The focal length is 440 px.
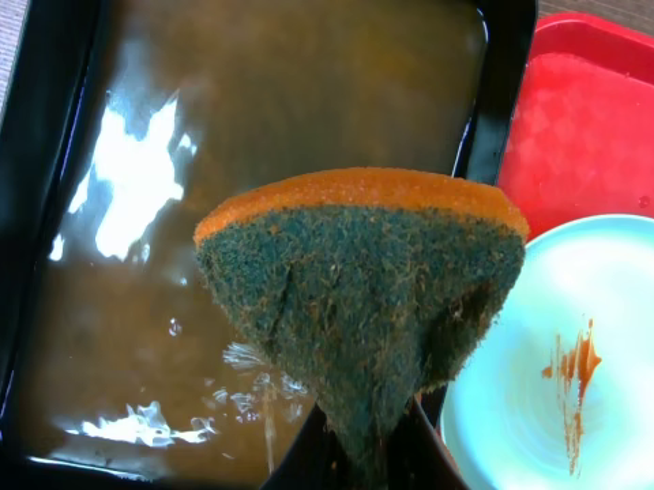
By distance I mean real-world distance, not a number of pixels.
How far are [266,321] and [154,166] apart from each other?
0.157 meters

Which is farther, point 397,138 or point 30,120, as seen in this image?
point 397,138

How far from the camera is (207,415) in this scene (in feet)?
0.700

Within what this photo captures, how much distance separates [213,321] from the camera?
0.696 ft

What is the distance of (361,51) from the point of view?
21.3cm

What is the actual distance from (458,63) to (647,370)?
20.2 centimetres

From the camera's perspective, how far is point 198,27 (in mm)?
205

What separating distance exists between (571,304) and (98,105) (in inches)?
9.91

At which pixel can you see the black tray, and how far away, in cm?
[14,204], 18.4 cm

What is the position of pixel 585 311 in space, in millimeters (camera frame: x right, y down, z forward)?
(141, 36, 228)

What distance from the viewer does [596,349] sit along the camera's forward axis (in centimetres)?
23.0

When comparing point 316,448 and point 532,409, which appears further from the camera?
point 532,409

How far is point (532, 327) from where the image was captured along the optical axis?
0.742 ft

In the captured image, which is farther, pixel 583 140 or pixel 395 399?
pixel 583 140

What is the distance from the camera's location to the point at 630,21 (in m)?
0.229

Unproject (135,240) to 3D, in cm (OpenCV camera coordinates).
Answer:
(-8.5, -0.2, 20.8)

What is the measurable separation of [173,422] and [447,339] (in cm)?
17.9

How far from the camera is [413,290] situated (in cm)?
6.9
